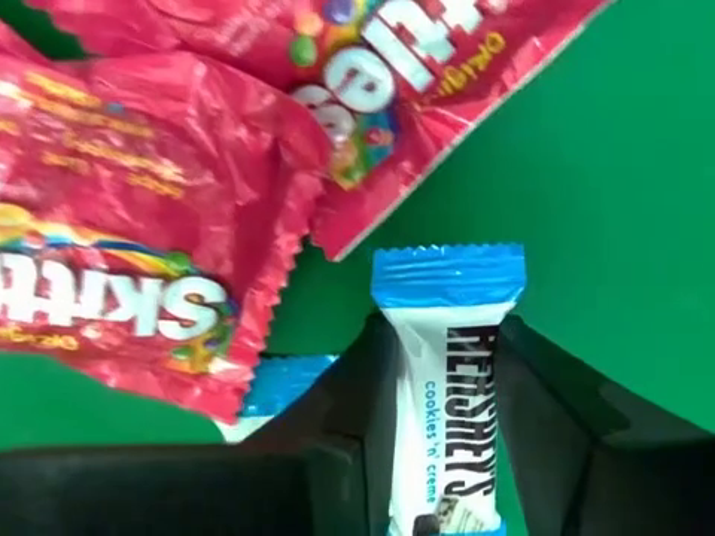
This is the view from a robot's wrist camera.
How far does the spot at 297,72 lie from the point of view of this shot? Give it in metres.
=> 0.076 m, roughly.
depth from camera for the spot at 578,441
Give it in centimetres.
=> I'd say 6.2 cm.
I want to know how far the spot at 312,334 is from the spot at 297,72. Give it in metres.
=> ~0.054 m
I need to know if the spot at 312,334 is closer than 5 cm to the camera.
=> No.
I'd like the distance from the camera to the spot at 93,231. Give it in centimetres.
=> Its depth is about 8.3 cm.
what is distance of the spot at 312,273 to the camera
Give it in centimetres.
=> It's about 10.0 cm away.
